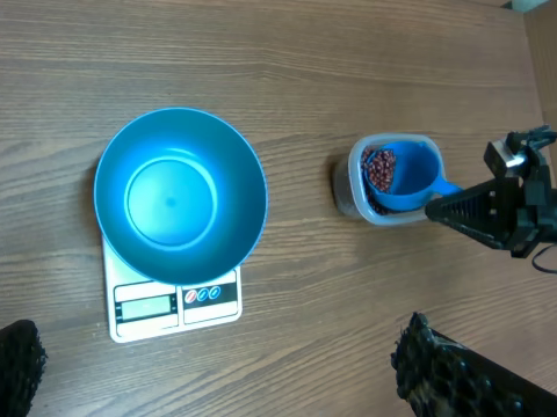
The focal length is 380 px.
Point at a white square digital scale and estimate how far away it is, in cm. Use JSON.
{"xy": [154, 308], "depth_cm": 41.1}
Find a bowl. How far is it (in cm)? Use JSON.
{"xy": [181, 184], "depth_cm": 41.9}
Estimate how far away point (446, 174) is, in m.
0.64
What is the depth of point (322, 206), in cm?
53.2
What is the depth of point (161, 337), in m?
0.43
